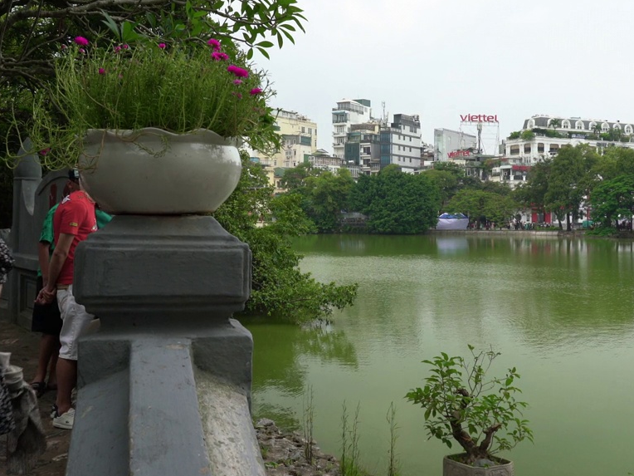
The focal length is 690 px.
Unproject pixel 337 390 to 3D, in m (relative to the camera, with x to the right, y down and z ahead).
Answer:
(0.20, 1.47, 6.76)

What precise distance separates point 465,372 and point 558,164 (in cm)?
3932

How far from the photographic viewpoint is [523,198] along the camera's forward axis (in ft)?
156

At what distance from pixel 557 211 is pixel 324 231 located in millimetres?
16071

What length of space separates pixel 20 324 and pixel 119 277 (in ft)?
15.4

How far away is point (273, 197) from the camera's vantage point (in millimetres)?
9778

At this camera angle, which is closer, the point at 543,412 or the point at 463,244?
the point at 543,412

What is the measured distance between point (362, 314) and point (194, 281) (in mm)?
9887

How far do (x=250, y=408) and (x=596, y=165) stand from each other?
44858mm

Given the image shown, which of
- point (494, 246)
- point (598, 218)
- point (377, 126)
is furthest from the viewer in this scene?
point (377, 126)

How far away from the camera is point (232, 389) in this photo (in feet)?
4.92

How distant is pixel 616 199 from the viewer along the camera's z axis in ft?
131

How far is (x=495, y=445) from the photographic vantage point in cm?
522

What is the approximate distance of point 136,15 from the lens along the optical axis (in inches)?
173

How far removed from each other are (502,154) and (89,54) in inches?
2811

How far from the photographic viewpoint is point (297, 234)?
32.7 ft

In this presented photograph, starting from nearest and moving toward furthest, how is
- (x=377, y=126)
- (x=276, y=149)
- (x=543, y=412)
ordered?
(x=276, y=149)
(x=543, y=412)
(x=377, y=126)

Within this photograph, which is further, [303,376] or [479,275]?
[479,275]

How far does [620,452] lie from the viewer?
514cm

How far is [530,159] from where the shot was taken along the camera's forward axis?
212 feet

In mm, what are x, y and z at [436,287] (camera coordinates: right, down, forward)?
(2657, 1100, 15248)

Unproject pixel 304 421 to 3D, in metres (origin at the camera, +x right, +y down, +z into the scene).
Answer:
(-0.09, 1.48, 5.67)
